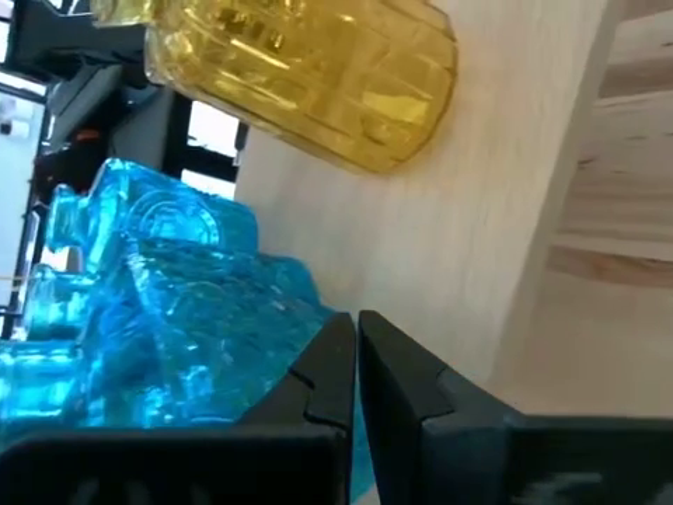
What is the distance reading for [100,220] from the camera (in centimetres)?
20.6

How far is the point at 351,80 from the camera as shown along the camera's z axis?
138mm

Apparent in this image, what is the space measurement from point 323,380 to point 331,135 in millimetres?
97

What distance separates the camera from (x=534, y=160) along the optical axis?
5.55 inches

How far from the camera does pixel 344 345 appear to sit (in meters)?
0.084

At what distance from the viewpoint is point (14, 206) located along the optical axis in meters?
2.298

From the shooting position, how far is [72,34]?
43.7 cm

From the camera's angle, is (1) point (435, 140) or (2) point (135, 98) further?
(2) point (135, 98)

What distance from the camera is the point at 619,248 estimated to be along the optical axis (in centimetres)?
25.2

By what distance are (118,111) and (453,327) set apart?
87.0 centimetres

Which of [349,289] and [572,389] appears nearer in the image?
[349,289]

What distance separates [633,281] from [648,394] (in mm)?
57

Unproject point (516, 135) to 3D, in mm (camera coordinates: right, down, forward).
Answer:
(57, -37, 147)

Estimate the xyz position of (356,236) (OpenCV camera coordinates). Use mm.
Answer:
(8, -7, 196)

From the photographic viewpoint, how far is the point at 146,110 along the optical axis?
29.81 inches

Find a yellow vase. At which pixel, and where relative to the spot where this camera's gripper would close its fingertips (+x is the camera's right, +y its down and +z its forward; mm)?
(302,56), offset (-14, -74, 20)

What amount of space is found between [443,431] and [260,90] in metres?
0.107

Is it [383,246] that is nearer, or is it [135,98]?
[383,246]
